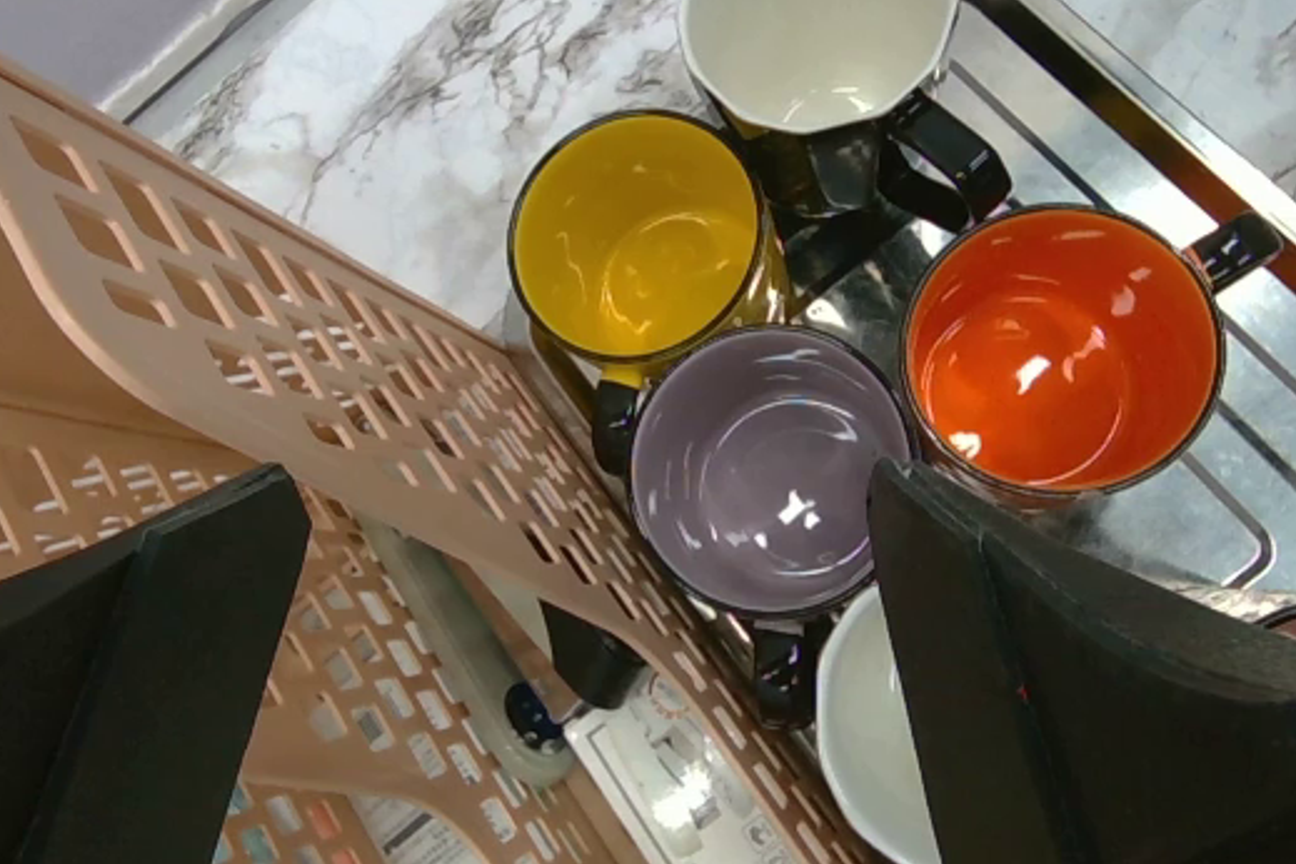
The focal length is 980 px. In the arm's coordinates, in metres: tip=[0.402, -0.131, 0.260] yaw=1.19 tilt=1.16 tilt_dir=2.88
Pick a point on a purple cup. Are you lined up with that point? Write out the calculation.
Purple cup: pixel (762, 435)
Where the gripper would land, going straight down: (767, 567)
Error right in the image ≈ 0.000 m
Error up in the image ≈ 0.049 m
Image right, in the arm's axes = (cos(yaw), sin(yaw)) = (cos(1.19), sin(1.19)) = (0.372, 0.928)
Image up, in the arm's axes = (-sin(yaw), cos(yaw)) = (-0.928, 0.372)
Move = error right × image right + error up × image up = 0.000 × (0.372, 0.928) + 0.049 × (-0.928, 0.372) = (-0.045, 0.018) m
Goal = tip + move = (0.402, -0.131) + (-0.045, 0.018) = (0.357, -0.113) m
Length of the move = √((-0.045)² + 0.018²) = 0.048 m
Lined up (within 0.02 m)? 0.048 ≥ 0.02, so no
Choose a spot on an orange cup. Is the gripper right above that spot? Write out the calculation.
Orange cup: pixel (1062, 355)
Where the gripper would land, going straight down: (767, 567)
Error right in the image ≈ 0.110 m
Error up in the image ≈ 0.073 m
Image right, in the arm's axes = (cos(yaw), sin(yaw)) = (cos(1.19), sin(1.19)) = (0.372, 0.928)
Image up, in the arm's axes = (-sin(yaw), cos(yaw)) = (-0.928, 0.372)
Move = error right × image right + error up × image up = 0.110 × (0.372, 0.928) + 0.073 × (-0.928, 0.372) = (-0.027, 0.129) m
Goal = tip + move = (0.402, -0.131) + (-0.027, 0.129) = (0.375, -0.002) m
Length of the move = √((-0.027)² + 0.129²) = 0.132 m
Lined up (within 0.02 m)? 0.132 ≥ 0.02, so no
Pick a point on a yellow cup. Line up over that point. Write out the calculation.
Yellow cup: pixel (648, 250)
Where the gripper would land, going straight down: (767, 567)
Error right in the image ≈ -0.044 m
Error up in the image ≈ 0.129 m
Image right, in the arm's axes = (cos(yaw), sin(yaw)) = (cos(1.19), sin(1.19)) = (0.372, 0.928)
Image up, in the arm's axes = (-sin(yaw), cos(yaw)) = (-0.928, 0.372)
Move = error right × image right + error up × image up = -0.044 × (0.372, 0.928) + 0.129 × (-0.928, 0.372) = (-0.136, 0.007) m
Goal = tip + move = (0.402, -0.131) + (-0.136, 0.007) = (0.266, -0.124) m
Length of the move = √((-0.136)² + 0.007²) = 0.136 m
Lined up before moving (within 0.02 m)? 0.136 ≥ 0.02, so no
